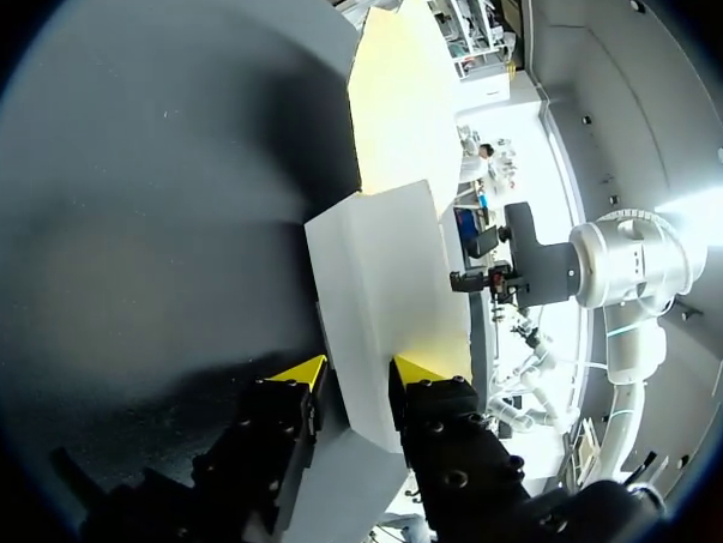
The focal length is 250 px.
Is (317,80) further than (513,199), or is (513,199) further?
(513,199)

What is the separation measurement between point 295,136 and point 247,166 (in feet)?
0.173

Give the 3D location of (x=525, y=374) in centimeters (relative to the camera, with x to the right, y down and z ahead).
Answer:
(90.2, 57.0, 109.5)

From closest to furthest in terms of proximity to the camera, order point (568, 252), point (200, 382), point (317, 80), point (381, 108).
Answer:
point (200, 382), point (381, 108), point (317, 80), point (568, 252)

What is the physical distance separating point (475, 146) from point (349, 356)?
15.456 ft

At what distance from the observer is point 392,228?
11.6 centimetres

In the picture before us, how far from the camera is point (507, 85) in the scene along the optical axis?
109.25 inches

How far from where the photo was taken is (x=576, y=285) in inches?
7.78

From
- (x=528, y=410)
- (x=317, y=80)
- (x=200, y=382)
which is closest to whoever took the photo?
(x=200, y=382)

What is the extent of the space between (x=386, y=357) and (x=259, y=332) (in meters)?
0.062

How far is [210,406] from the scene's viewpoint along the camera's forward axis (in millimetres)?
78

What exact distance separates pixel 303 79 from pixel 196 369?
214 mm

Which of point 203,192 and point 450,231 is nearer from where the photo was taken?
point 203,192

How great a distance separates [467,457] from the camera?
49 mm

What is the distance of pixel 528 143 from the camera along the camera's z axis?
371.0 cm

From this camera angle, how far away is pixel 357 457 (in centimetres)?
15.1

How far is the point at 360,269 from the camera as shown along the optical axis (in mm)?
121

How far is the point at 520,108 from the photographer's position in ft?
10.831

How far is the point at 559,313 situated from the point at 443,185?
15.939 feet

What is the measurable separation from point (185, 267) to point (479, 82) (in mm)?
4362

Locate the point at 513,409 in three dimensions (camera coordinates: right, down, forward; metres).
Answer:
(1.064, 0.969, 1.343)

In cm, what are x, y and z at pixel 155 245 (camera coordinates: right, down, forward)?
(-7.6, -0.9, 7.0)

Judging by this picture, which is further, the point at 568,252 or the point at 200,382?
the point at 568,252
